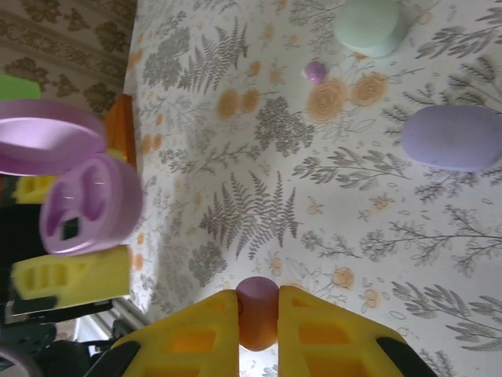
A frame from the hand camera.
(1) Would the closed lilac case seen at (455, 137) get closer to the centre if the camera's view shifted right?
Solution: yes
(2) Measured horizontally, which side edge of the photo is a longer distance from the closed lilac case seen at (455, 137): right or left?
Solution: left
